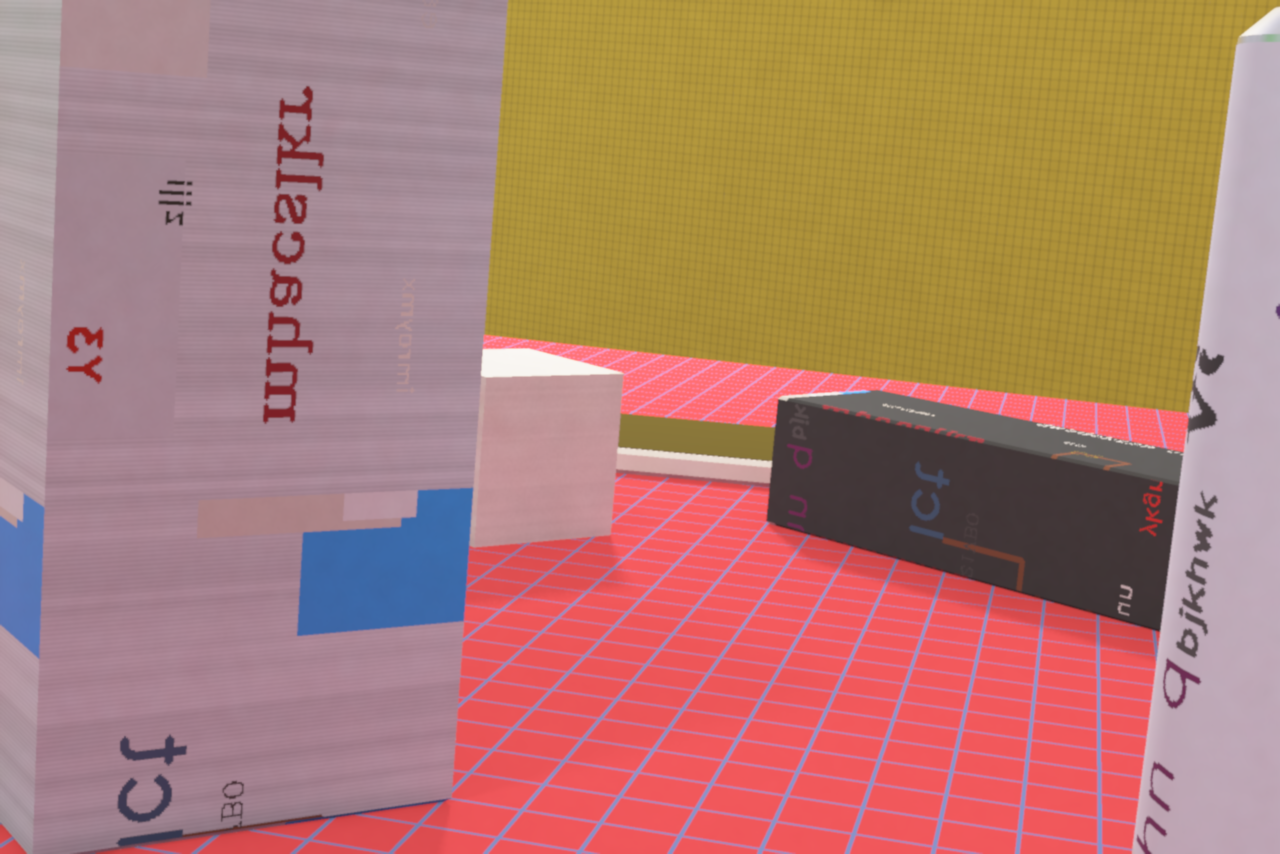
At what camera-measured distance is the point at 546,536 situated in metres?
0.52

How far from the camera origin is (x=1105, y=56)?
3.80 m

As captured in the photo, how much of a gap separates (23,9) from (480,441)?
23.4 cm

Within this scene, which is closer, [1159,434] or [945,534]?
[945,534]

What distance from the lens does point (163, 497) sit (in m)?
0.28

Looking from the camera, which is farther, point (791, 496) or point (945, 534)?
point (791, 496)

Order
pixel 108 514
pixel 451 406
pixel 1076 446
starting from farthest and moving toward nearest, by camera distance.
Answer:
pixel 1076 446
pixel 451 406
pixel 108 514

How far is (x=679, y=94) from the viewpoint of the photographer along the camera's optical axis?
14.395 feet

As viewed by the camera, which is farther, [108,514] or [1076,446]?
[1076,446]

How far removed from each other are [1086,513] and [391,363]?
0.24m

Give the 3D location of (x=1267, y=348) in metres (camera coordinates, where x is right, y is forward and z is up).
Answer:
(0.080, 0.251, 0.010)

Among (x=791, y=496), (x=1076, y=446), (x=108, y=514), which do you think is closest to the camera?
(x=108, y=514)

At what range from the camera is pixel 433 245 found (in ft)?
0.99

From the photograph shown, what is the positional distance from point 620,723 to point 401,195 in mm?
121

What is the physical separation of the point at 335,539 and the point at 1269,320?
0.458 feet

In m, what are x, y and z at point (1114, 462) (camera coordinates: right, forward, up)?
(0.117, 0.488, -0.009)

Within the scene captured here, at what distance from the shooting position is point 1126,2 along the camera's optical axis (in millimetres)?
3763

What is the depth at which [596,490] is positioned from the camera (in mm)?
523

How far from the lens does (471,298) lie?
0.31 meters

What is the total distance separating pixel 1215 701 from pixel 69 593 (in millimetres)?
158

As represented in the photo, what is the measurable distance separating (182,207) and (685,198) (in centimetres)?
415.5

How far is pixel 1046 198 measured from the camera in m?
3.89

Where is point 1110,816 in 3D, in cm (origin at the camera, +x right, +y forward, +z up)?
(8.1, 34.1, -6.7)
